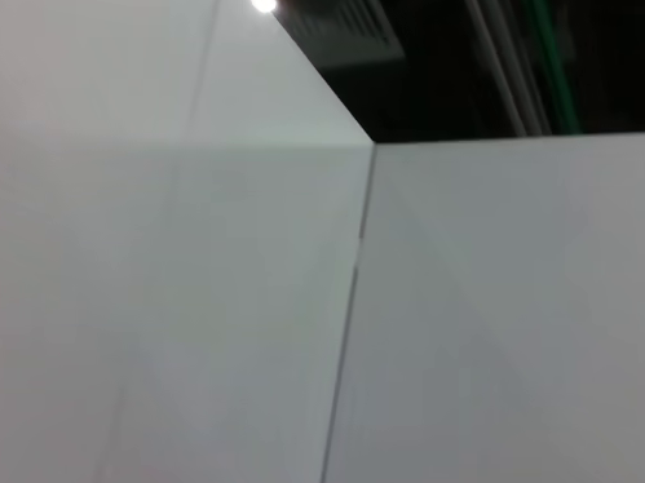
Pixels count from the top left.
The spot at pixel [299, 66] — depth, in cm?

101.5 cm

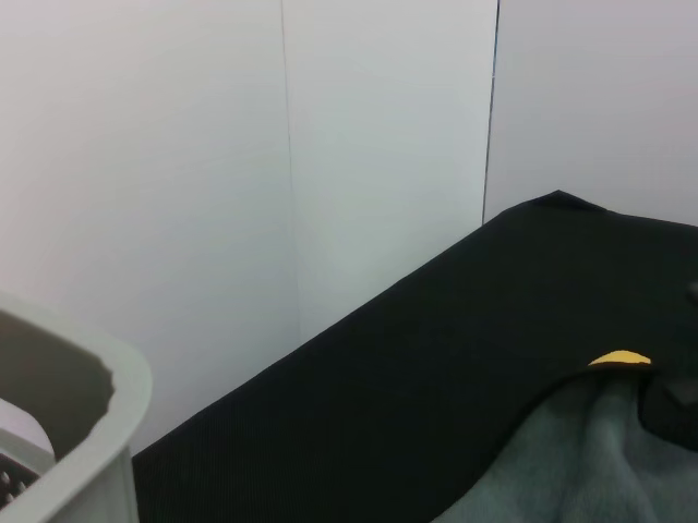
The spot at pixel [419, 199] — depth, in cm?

80.5 cm

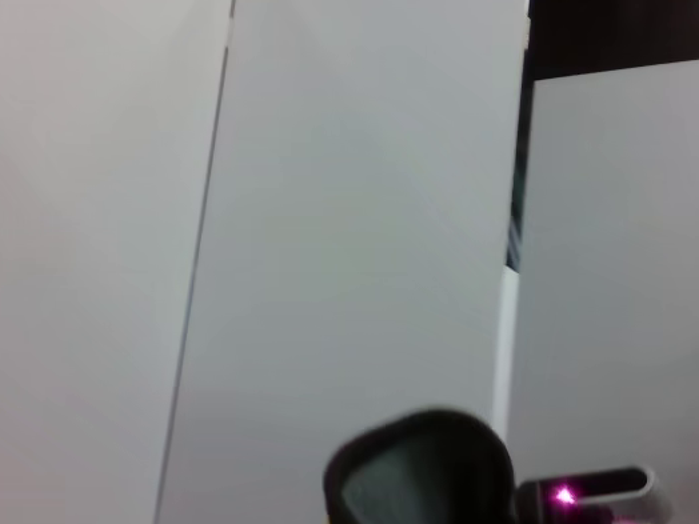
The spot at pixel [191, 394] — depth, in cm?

103.5 cm

